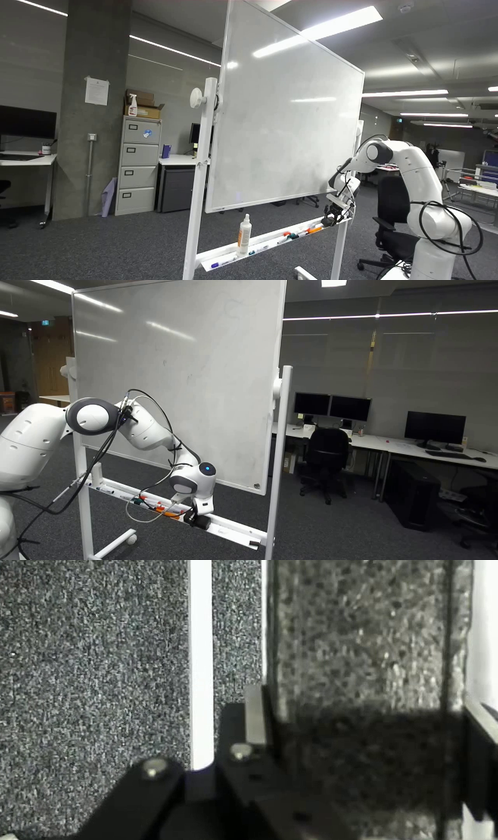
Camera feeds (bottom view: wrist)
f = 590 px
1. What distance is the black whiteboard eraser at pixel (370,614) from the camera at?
0.147m.
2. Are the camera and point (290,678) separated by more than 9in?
No.
